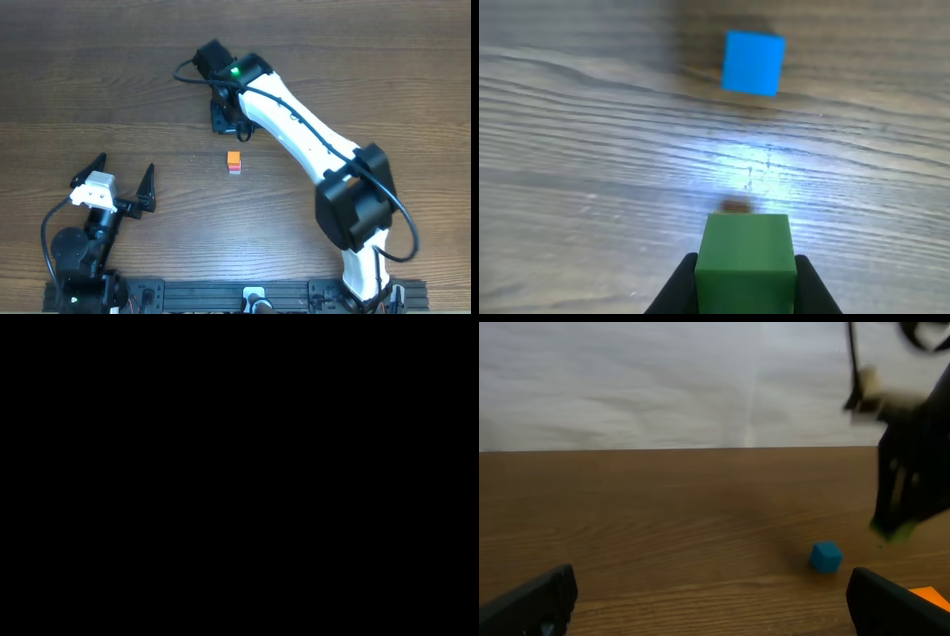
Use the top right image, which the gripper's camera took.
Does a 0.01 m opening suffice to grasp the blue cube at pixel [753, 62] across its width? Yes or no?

No

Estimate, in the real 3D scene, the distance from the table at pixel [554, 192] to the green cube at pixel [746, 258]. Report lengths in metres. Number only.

0.17

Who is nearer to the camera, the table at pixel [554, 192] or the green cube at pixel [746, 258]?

green cube

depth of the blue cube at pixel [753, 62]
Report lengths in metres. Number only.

0.14

